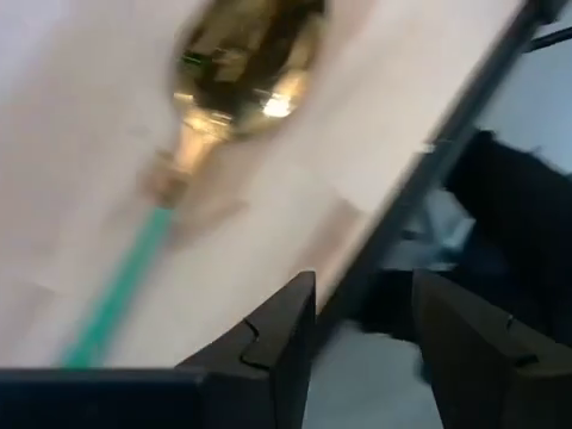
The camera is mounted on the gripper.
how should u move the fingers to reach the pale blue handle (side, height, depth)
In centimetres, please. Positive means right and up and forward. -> (-10.0, -4.0, 1.7)
